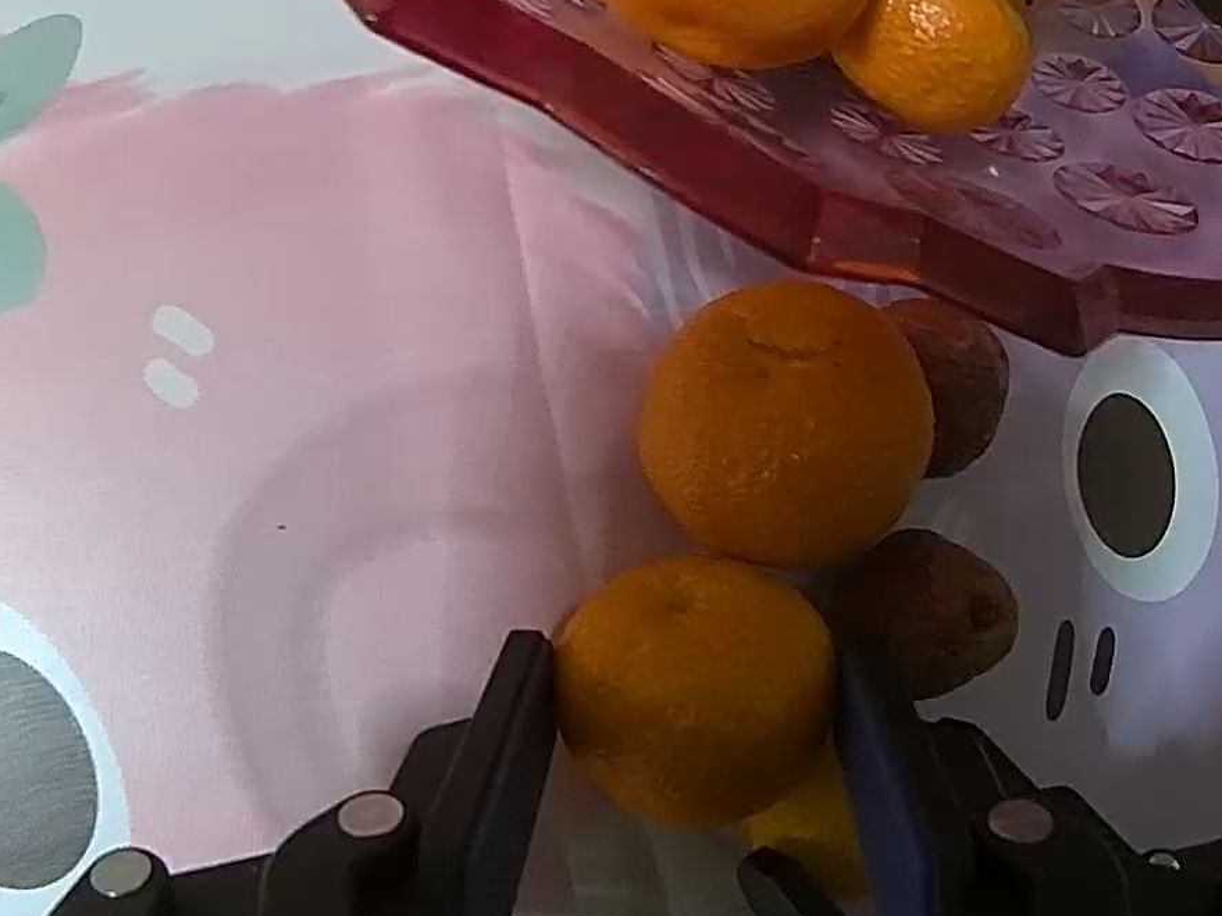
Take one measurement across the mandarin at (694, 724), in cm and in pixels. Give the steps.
True size ≈ 3.8 cm
Edge pixels: (694, 555), (694, 829)
Size in pixels = 829 − 555 = 274 px
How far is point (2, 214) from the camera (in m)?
0.110
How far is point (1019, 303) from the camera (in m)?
0.091
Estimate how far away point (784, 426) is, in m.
0.115
